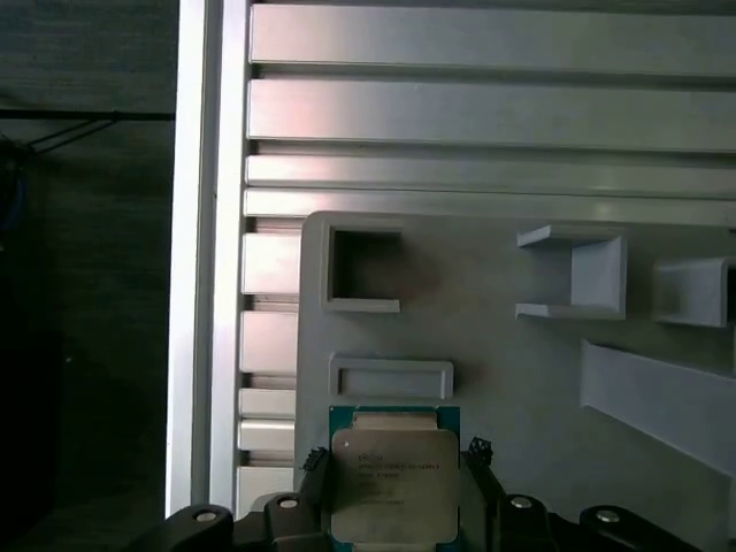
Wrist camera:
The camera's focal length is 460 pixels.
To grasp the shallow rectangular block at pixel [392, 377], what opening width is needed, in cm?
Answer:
1.8 cm
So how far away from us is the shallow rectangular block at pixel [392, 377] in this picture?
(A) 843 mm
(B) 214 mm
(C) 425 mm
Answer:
(B)
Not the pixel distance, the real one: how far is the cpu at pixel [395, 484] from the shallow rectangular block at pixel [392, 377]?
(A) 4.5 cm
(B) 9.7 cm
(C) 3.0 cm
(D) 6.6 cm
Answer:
(D)
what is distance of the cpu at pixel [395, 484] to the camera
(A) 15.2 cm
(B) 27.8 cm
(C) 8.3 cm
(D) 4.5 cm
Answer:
(A)
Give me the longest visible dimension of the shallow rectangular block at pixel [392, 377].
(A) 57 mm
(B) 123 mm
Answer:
(A)
